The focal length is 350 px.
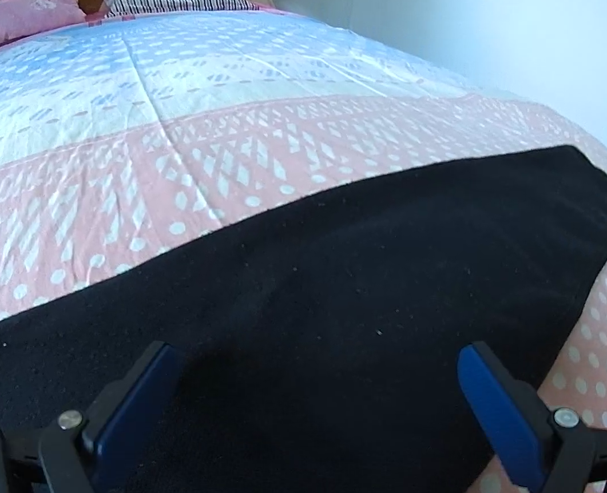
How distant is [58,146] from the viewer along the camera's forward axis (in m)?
0.24

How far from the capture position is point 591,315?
6.65 inches

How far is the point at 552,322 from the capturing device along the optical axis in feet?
0.49

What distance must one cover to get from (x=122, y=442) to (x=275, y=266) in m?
0.11

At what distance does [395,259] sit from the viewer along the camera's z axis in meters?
0.17

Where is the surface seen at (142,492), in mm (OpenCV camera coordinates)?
(-52, 78, 82)

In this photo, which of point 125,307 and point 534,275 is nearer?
point 125,307

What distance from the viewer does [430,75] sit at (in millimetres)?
613

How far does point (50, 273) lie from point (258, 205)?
0.13 m

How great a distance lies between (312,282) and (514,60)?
5.445 ft

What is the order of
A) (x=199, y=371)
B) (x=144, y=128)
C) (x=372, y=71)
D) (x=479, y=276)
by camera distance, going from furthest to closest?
(x=372, y=71), (x=144, y=128), (x=479, y=276), (x=199, y=371)

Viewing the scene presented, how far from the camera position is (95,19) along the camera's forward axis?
89.6cm

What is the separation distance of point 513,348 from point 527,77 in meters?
1.60

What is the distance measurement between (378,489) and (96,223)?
7.87 inches

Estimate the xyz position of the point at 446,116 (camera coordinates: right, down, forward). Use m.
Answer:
(0.184, -0.168, 0.404)

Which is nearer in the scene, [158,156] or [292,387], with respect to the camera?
[292,387]

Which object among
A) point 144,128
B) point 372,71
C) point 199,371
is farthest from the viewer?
point 372,71

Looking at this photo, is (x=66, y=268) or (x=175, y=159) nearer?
(x=66, y=268)

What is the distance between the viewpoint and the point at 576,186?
28.5 centimetres

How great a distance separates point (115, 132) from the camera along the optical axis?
0.27m

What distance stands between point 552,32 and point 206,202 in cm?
162.9

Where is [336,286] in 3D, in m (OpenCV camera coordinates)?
(0.015, 0.018, 0.158)

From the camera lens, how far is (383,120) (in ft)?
1.13
